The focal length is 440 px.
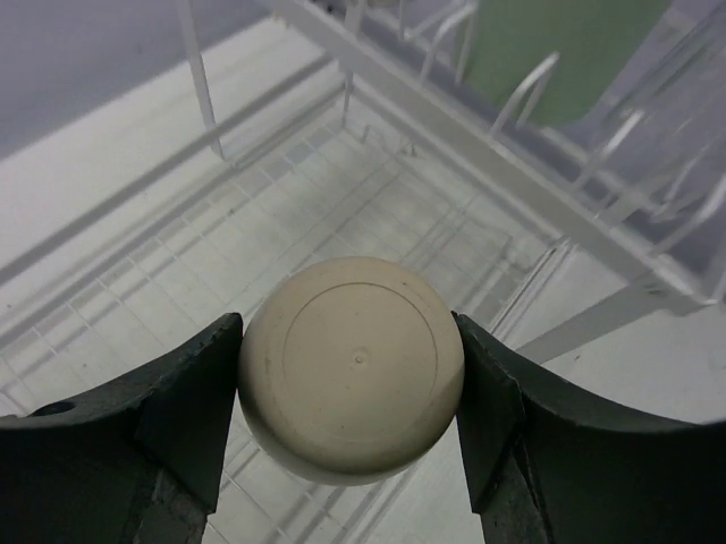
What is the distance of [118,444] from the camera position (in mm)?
70

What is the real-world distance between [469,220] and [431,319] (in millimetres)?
349

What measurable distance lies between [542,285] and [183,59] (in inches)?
18.19

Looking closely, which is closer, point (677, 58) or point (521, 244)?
point (677, 58)

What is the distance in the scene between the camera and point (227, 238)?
1.329 ft

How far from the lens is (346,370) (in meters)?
0.11

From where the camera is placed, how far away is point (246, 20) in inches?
21.16

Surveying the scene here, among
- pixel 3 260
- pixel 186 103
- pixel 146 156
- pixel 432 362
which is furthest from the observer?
pixel 186 103

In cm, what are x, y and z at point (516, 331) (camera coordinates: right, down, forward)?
(13.6, 5.2, 40.9)

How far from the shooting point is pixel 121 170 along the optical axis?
1.378 ft

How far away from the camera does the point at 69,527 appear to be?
0.06 m

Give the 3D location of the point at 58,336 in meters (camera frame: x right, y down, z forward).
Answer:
(-0.248, 0.048, 0.347)

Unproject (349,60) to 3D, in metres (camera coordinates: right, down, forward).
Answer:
(-0.009, -0.093, 0.190)

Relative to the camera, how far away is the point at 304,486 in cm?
32.7

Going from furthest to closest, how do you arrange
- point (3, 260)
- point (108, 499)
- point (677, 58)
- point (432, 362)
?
1. point (3, 260)
2. point (677, 58)
3. point (432, 362)
4. point (108, 499)

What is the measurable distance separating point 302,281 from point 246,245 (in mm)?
297

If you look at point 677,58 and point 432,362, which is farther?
point 677,58

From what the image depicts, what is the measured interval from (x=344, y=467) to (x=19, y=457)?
0.228 ft

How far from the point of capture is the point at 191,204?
1.359 ft

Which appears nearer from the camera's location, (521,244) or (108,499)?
(108,499)

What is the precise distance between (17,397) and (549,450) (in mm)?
391

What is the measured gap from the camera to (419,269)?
0.42 metres
